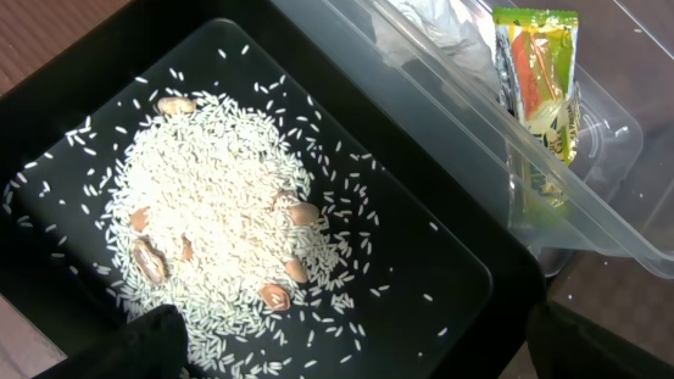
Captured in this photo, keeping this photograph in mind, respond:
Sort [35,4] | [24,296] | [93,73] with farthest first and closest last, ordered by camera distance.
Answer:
[35,4]
[93,73]
[24,296]

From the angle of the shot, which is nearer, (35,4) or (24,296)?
(24,296)

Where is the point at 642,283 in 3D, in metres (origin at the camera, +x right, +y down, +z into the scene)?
(0.211, 0.065, 0.262)

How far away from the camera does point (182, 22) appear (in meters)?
0.234

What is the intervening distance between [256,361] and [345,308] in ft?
0.186

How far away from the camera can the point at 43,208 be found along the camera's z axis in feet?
0.723

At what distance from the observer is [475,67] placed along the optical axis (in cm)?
23.7

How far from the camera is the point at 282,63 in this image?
0.247 meters

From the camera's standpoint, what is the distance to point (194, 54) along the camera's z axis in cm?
24.3

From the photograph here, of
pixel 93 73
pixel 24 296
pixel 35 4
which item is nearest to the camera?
pixel 24 296

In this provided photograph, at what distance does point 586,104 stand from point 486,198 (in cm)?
12.7

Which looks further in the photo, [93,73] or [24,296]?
[93,73]

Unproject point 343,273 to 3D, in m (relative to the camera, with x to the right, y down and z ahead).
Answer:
(0.004, 0.050, 0.235)

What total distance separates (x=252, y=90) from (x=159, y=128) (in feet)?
0.192

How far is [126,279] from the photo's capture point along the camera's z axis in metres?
0.219

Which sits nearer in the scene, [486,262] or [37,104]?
[37,104]

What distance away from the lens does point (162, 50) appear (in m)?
0.238

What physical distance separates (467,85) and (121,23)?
0.177m

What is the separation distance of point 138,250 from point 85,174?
5.2 centimetres

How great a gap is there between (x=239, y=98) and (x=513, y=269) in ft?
0.635

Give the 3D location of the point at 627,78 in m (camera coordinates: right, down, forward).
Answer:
(0.179, -0.069, 0.234)

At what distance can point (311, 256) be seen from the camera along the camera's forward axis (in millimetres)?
233

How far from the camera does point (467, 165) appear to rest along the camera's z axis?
209 mm
